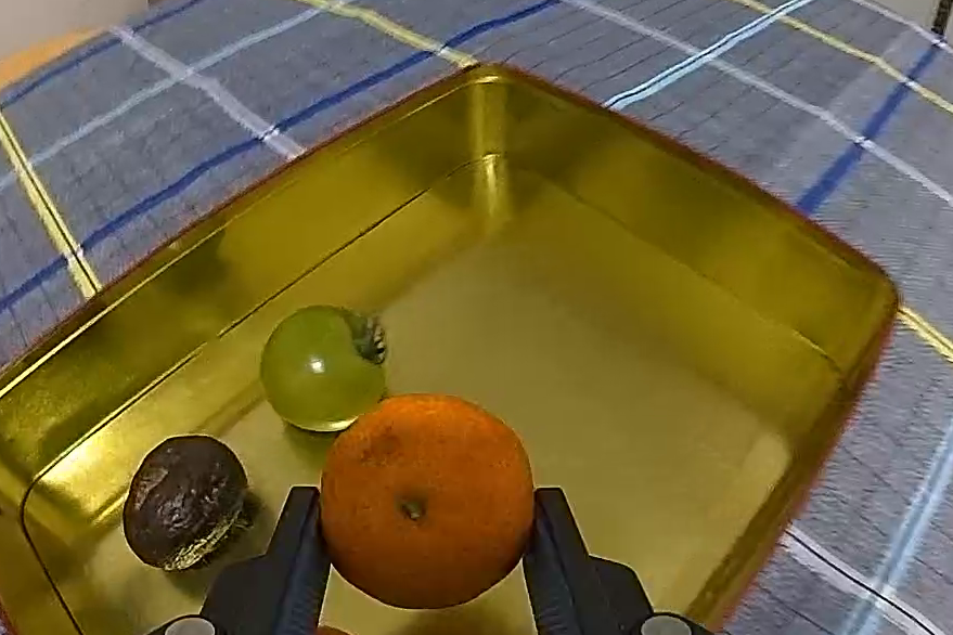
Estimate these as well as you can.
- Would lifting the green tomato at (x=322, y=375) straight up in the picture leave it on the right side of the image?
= no
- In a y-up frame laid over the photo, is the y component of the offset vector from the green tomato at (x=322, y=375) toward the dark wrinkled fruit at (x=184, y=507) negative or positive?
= negative
